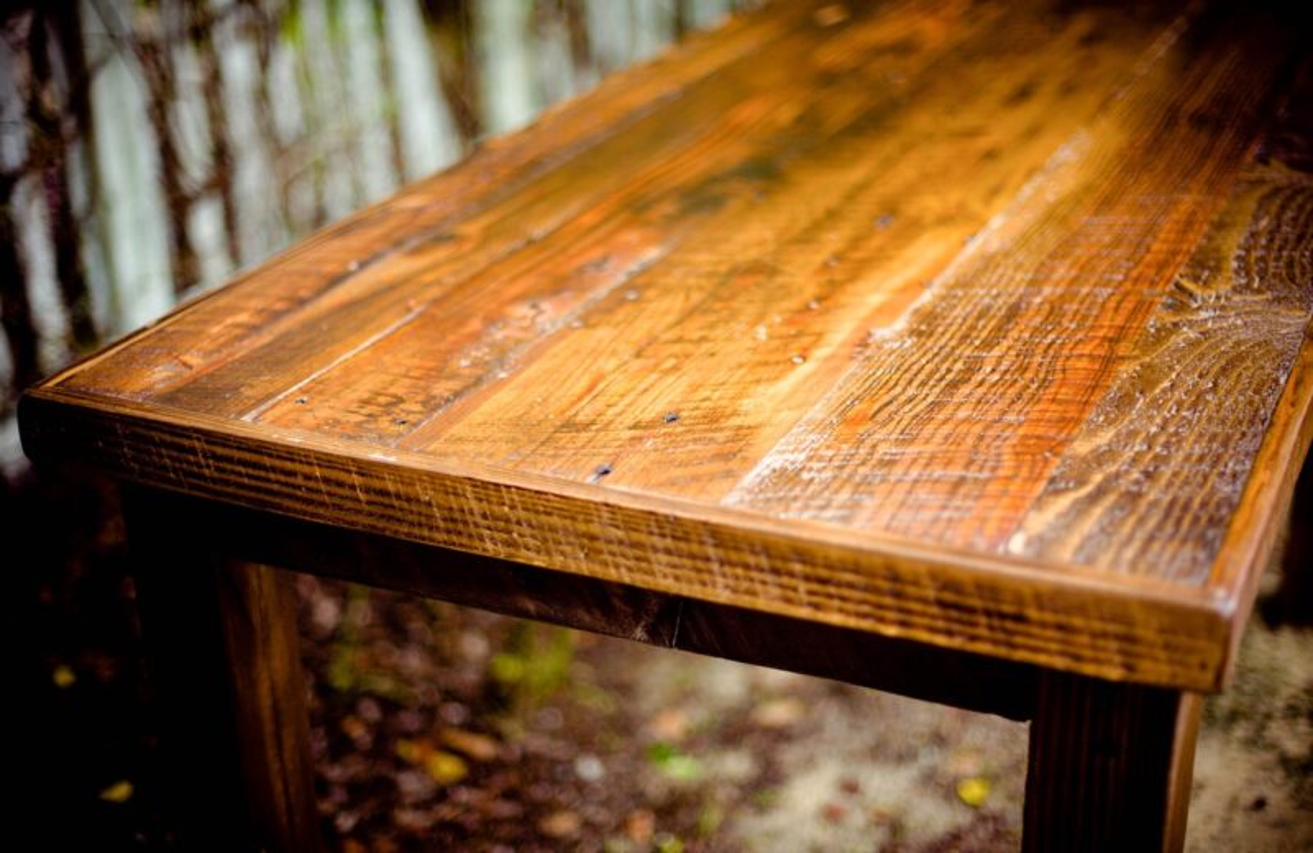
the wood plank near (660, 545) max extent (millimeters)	850
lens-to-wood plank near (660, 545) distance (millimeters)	1125
